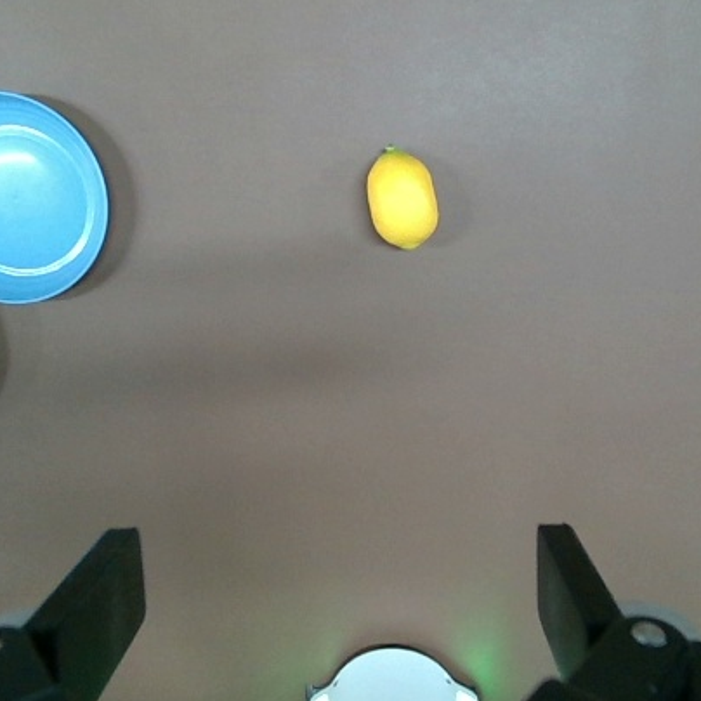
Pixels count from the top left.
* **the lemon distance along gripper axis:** 42.5 cm
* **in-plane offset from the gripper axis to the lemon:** right by 2.7 cm and up by 10.6 cm
